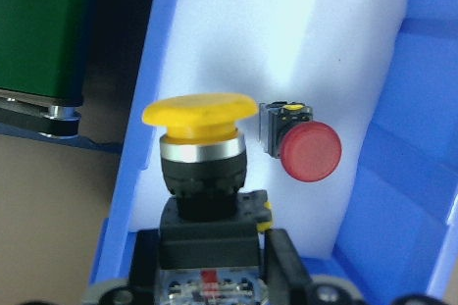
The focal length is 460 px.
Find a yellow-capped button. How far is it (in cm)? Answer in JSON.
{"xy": [196, 119], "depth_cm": 14.9}
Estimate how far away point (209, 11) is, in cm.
33.6
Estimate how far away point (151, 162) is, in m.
0.35
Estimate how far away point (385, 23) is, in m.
0.34
